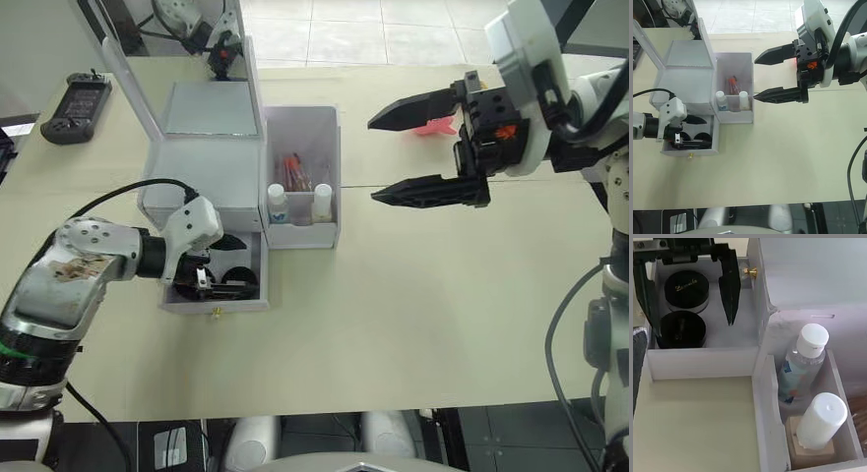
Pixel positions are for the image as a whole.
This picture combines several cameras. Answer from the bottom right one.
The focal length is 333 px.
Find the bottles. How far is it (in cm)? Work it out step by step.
Pixel: (798, 371)
Edge pixels: (785, 358), (818, 373)
Size in pixels = √((818 − 785)² + (373 − 358)²) = 36 px
Real size ≈ 3.1 cm
Depth = focal length × real size / size in pixels = 333 × 3.1 / 36 = 28.7 cm
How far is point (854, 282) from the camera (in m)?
0.30
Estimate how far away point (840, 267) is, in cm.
31.2
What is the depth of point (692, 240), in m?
0.30
